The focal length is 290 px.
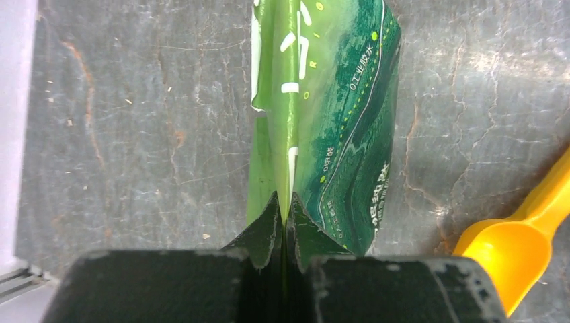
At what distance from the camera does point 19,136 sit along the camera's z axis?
0.433 meters

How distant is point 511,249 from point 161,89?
15.67 inches

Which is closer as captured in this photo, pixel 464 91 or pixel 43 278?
pixel 464 91

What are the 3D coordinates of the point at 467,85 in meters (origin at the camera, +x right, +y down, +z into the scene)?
(0.165, -0.071, 0.267)

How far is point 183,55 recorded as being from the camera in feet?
1.135

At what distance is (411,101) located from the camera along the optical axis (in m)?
0.281

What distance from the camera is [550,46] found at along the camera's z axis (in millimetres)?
247

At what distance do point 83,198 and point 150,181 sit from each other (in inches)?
4.76

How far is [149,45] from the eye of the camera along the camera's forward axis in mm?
358

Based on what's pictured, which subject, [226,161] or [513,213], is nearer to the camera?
[513,213]

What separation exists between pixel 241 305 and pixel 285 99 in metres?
0.086

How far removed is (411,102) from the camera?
0.923ft

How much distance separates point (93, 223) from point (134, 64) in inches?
9.05

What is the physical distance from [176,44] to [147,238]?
9.94 inches

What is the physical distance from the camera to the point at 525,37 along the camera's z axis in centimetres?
25.1

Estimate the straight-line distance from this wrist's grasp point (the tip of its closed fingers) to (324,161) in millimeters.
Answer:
30

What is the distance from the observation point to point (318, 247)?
3.19 inches

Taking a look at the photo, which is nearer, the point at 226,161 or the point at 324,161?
the point at 324,161

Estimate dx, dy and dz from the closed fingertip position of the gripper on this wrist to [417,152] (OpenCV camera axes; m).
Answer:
(0.127, -0.028, 0.134)

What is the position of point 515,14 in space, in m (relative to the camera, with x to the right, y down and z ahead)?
(0.198, -0.129, 0.252)

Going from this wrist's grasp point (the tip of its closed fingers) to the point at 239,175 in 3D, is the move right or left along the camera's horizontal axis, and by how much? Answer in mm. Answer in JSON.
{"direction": "left", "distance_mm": 56}

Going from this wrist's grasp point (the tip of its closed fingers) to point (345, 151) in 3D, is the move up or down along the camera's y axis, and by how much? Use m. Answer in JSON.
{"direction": "up", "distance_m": 0.025}

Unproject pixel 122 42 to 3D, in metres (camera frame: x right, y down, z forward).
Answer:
(-0.214, -0.154, 0.369)

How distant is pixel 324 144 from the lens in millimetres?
155

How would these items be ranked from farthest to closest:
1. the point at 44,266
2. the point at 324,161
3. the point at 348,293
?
the point at 44,266 → the point at 324,161 → the point at 348,293

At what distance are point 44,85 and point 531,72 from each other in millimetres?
587

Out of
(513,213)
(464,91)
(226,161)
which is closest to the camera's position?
(513,213)
